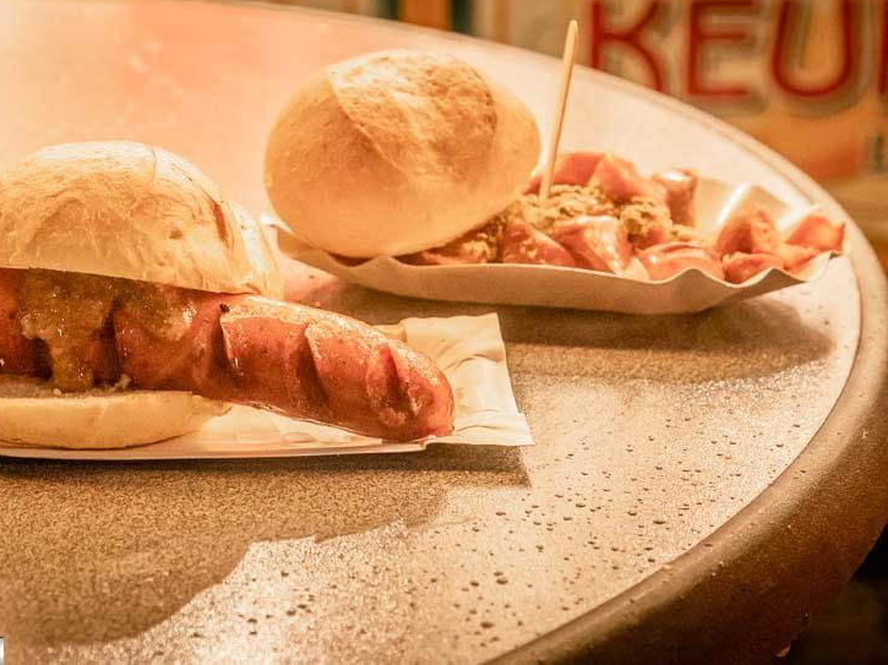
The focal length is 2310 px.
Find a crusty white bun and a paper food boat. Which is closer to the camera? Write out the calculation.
Crusty white bun: at (114, 243), depth ≈ 59.7 cm
Paper food boat: at (578, 279), depth ≈ 67.6 cm
Comparison: 59.7 < 67.6
Closer to the camera: crusty white bun
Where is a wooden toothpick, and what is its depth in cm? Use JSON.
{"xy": [560, 107], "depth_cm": 73.1}
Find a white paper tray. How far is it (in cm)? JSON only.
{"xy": [213, 440], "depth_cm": 61.1}
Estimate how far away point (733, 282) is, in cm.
69.0
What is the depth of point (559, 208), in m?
0.726
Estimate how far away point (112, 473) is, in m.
0.598
